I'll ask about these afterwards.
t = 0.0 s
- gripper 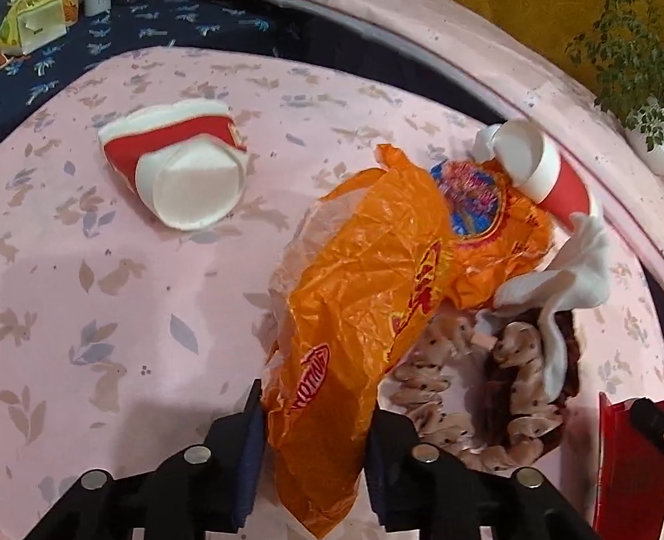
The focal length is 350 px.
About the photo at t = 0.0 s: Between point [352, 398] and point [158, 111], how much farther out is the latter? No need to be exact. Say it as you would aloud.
Ninety-five millimetres.

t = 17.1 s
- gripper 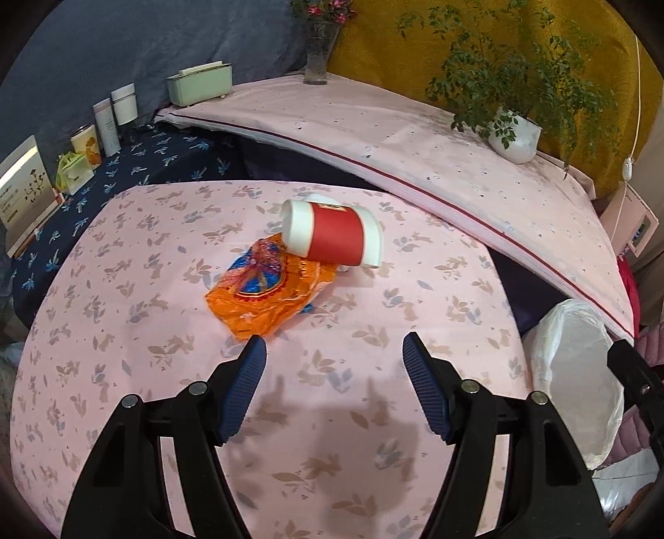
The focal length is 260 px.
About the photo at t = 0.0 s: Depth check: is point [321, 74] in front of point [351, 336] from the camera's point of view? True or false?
False.

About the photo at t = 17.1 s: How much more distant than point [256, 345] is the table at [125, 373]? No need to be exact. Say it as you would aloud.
Sixty-four millimetres.

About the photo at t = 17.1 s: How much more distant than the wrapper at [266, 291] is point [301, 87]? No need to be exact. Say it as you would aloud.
Four hundred ninety-nine millimetres.

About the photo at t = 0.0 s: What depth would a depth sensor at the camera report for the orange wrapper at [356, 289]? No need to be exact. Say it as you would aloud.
Ninety-six millimetres.

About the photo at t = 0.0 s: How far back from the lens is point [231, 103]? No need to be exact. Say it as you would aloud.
Two hundred fifty-three millimetres.

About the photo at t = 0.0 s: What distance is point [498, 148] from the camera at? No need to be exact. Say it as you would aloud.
Two hundred five millimetres.

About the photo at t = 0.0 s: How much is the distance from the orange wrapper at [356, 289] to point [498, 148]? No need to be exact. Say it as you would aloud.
One hundred seventy-four millimetres.

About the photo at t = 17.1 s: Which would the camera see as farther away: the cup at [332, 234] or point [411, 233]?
Point [411, 233].

